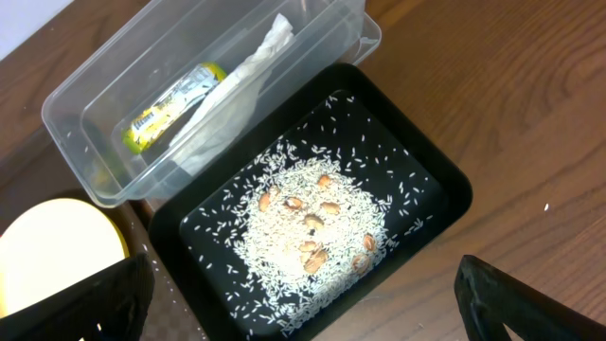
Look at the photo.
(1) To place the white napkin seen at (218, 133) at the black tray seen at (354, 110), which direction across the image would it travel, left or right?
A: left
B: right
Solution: B: right
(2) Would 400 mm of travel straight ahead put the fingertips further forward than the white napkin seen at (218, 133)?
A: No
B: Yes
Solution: B: Yes
